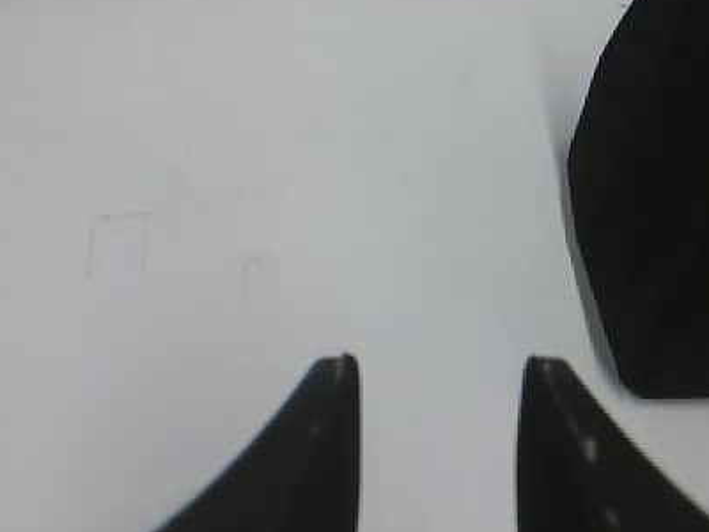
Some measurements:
- the spot at (536, 516)-the spot at (243, 178) closer to camera: The spot at (536, 516)
- more remote of the spot at (29, 103) and the spot at (550, 406): The spot at (29, 103)
- distance from camera to the spot at (183, 259): 46 cm
- dist the spot at (243, 178) to the spot at (536, 516): 40 cm
